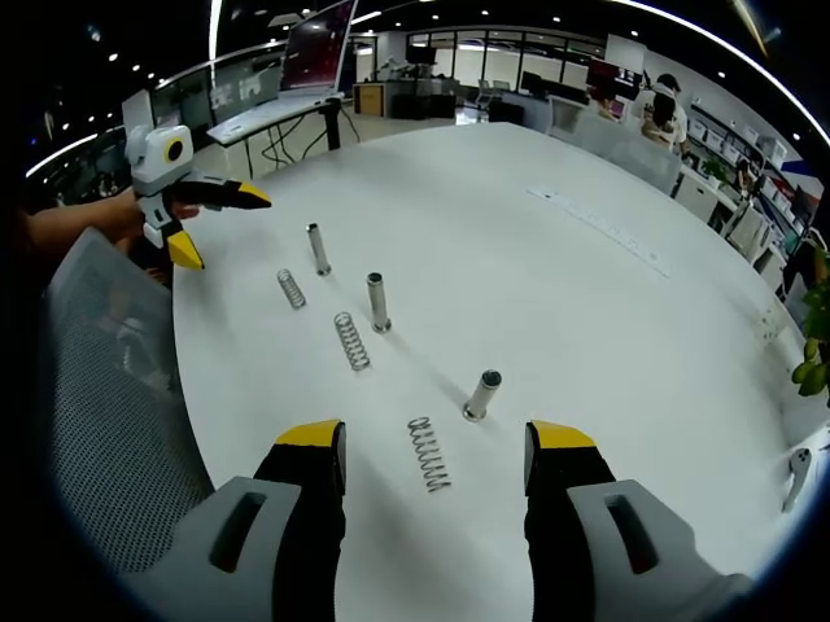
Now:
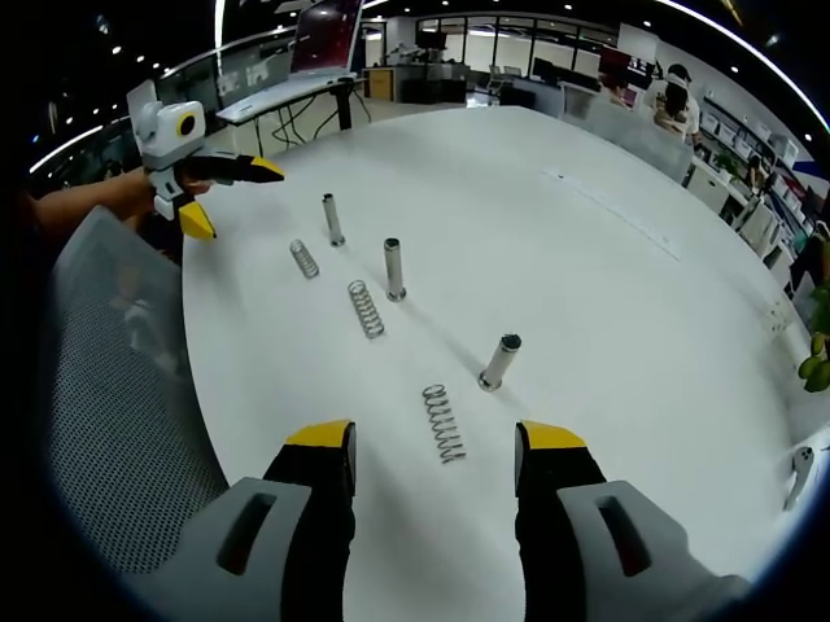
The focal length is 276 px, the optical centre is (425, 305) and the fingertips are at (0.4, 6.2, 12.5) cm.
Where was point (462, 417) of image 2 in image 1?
[447, 448]
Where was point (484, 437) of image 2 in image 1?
[469, 465]
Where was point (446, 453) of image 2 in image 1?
[432, 483]
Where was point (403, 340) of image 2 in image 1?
[389, 372]
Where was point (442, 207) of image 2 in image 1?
[428, 233]
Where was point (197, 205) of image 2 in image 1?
[185, 235]
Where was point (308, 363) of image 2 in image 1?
[296, 394]
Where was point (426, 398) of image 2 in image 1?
[411, 429]
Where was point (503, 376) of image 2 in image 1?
[487, 407]
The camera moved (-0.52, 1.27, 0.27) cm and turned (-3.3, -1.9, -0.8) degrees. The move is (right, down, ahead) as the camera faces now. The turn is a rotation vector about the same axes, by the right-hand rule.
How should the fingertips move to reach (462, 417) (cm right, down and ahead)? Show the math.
In image 1: (447, 448)
Lens distortion: too large to triangulate
Depth by eye: about 16.9 cm
Right of the camera: about 2.4 cm
Down from the camera: about 7.4 cm
From the fingertips = (right, down, depth) - fingertips = (2.4, 7.4, 16.9) - (0.4, 6.2, 12.5) = (2.0, 1.2, 4.4) cm
Is that point where the fingertips would close? no
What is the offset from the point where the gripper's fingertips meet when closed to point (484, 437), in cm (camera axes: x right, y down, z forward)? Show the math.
In image 1: (469, 465)
Lens distortion: too large to triangulate
Depth by eye: about 16.0 cm
Right of the camera: about 3.8 cm
Down from the camera: about 8.5 cm
From the fingertips = (right, down, depth) - fingertips = (3.8, 8.5, 16.0) - (0.4, 6.2, 12.5) = (3.4, 2.3, 3.5) cm
Is that point where the fingertips would close? no
